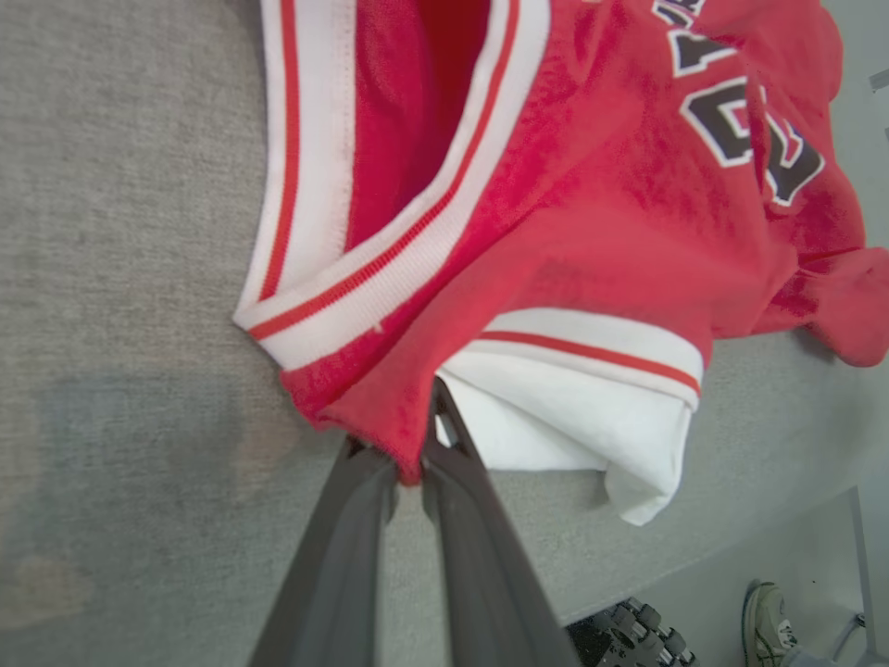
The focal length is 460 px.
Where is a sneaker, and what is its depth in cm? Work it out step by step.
Pixel: (770, 640)
Opposite edges: (743, 623), (790, 623)
Size in the image = 790 - 743 = 47 px
Real size: about 8.7 cm
Distance = focal length * real size / size in the image = 460 * 8.7 / 47 = 85.1 cm
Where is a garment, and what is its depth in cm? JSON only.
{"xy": [560, 207], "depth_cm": 12.7}
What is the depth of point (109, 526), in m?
0.100
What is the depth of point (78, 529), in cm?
9.7
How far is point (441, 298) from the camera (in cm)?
11.0
